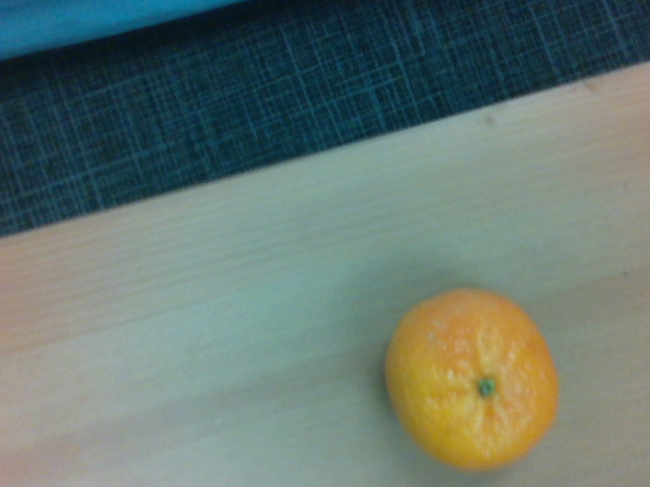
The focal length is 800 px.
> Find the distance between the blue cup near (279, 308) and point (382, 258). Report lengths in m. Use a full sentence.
I can't see the blue cup here.
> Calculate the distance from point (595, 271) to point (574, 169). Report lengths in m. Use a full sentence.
The real-world distance between point (595, 271) and point (574, 169) is approximately 0.04 m.
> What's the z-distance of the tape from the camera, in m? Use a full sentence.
I don't see the tape anywhere in the frame.
